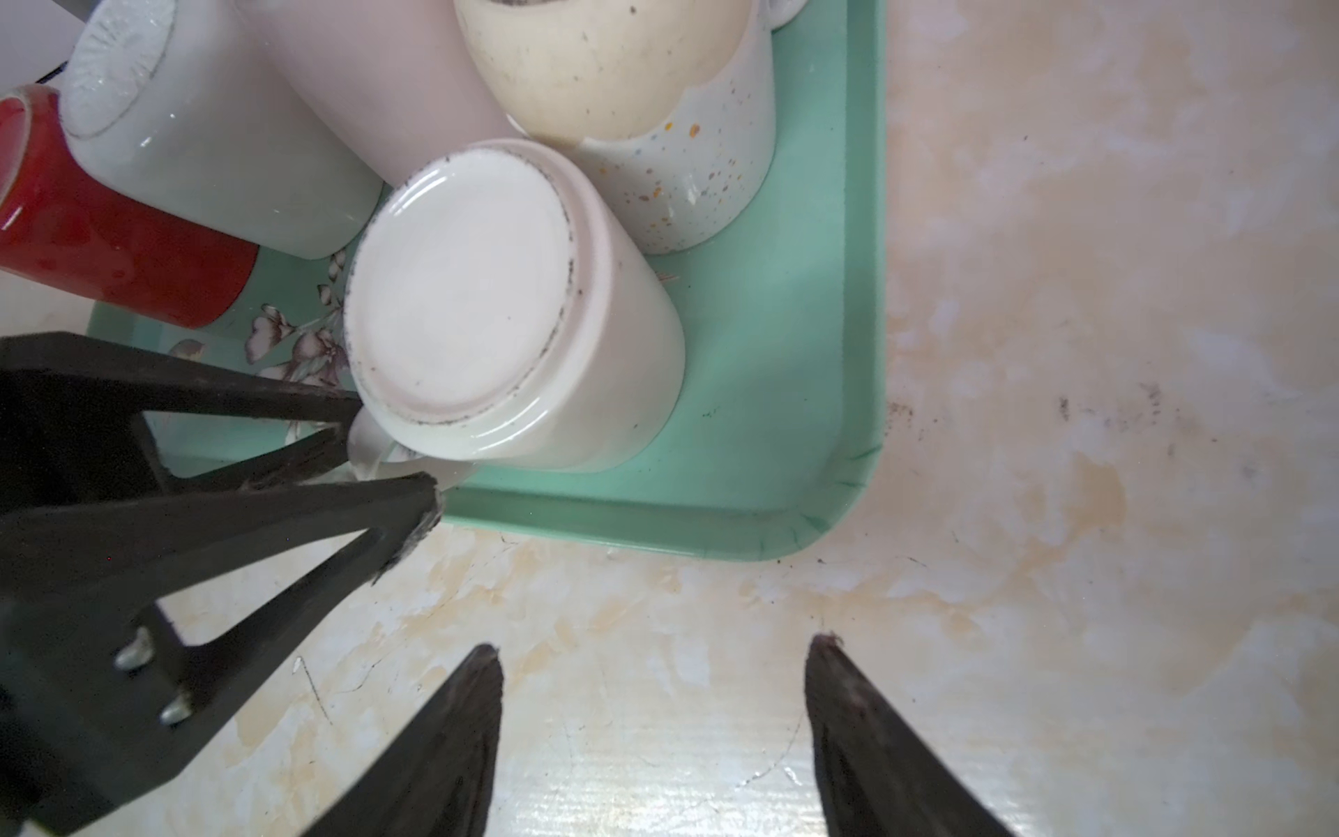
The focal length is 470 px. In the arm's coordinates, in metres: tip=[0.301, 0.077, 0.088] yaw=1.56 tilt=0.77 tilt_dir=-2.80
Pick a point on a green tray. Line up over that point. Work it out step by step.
Green tray: pixel (755, 466)
Going straight down, the gripper lands at: (725, 610)
Error right in the picture ≈ 0.013 m
Error up in the picture ≈ 0.047 m
Picture right, in the arm's axes = (cos(yaw), sin(yaw)) = (cos(1.56), sin(1.56)) = (0.011, 1.000)
Picture up, in the arm's axes = (-sin(yaw), cos(yaw)) = (-1.000, 0.011)
Move = error right * picture right + error up * picture up = 0.013 * (0.011, 1.000) + 0.047 * (-1.000, 0.011) = (-0.047, 0.014) m
Goal = tip + move = (0.301, 0.077) + (-0.047, 0.014) = (0.254, 0.091) m
Distance to move = sqrt((-0.047)^2 + 0.014^2) = 0.049 m
Lined up before moving (within 0.02 m)? 0.049 >= 0.02, so no
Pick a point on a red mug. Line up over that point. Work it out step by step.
Red mug: pixel (127, 239)
Going straight down, the gripper lands at: (725, 610)
Error right in the picture ≈ -0.284 m
Error up in the picture ≈ 0.153 m
Picture right, in the arm's axes = (cos(yaw), sin(yaw)) = (cos(1.56), sin(1.56)) = (0.011, 1.000)
Picture up, in the arm's axes = (-sin(yaw), cos(yaw)) = (-1.000, 0.011)
Move = error right * picture right + error up * picture up = -0.284 * (0.011, 1.000) + 0.153 * (-1.000, 0.011) = (-0.156, -0.282) m
Goal = tip + move = (0.301, 0.077) + (-0.156, -0.282) = (0.145, -0.205) m
Distance to move = sqrt((-0.156)^2 + (-0.282)^2) = 0.322 m
Lined up before moving (within 0.02 m)? 0.322 >= 0.02, so no
